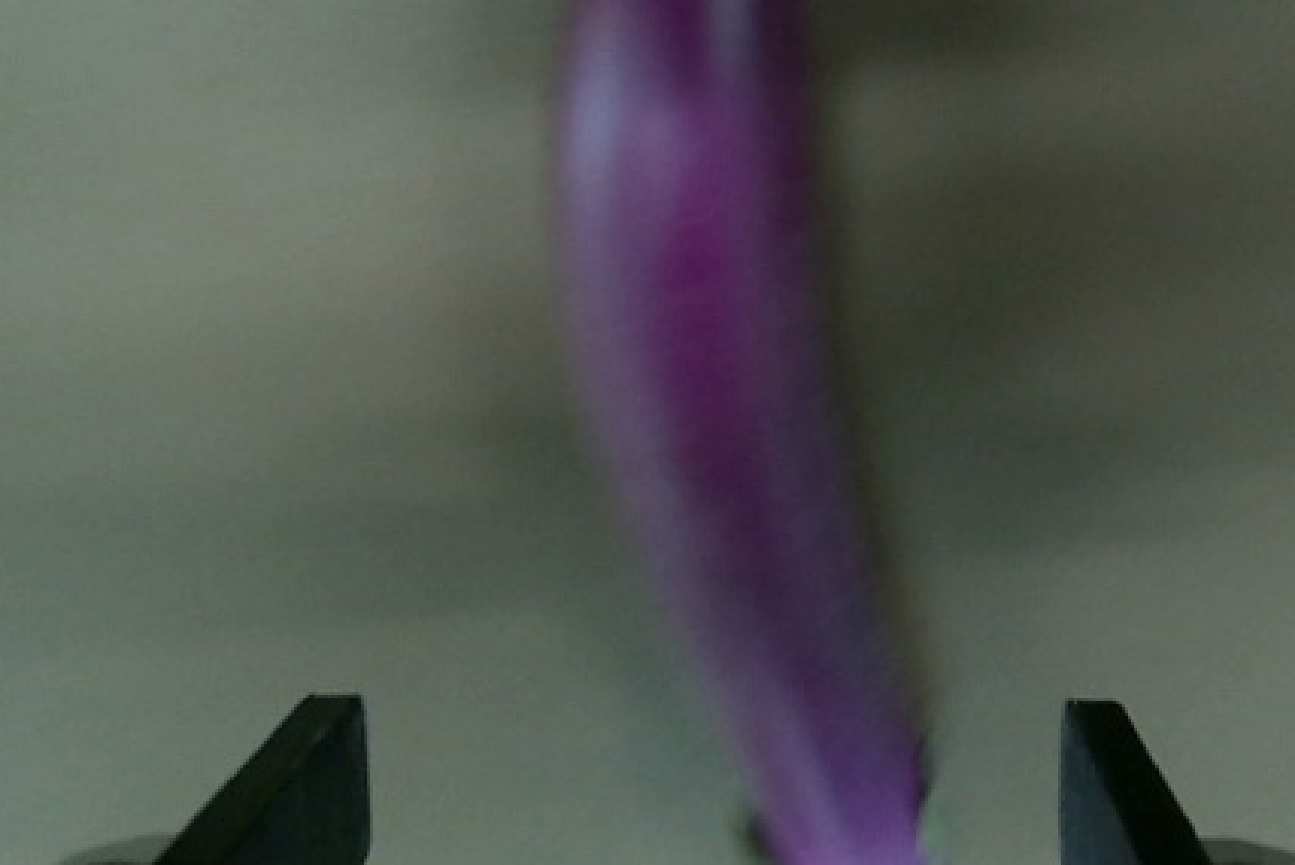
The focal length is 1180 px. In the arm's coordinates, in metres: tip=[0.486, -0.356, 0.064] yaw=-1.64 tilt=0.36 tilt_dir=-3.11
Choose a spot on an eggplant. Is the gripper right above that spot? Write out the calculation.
Eggplant: at (726, 484)
Going straight down, the gripper lands at: (720, 531)
Gap right in the image ≈ 0.001 m
Gap up in the image ≈ 0.010 m
Image right, in the arm's axes = (cos(yaw), sin(yaw)) = (cos(-1.64), sin(-1.64)) = (-0.069, -0.998)
Image up, in the arm's axes = (-sin(yaw), cos(yaw)) = (0.998, -0.069)
Move = gap right · image right + gap up · image up = 0.001 · (-0.069, -0.998) + 0.010 · (0.998, -0.069) = (0.010, -0.002) m
Goal = tip + move = (0.486, -0.356) + (0.010, -0.002) = (0.496, -0.358) m
Distance to move = √(0.010² + (-0.002)²) = 0.010 m
Lined up (within 0.02 m)? 0.010 < 0.02, so yes
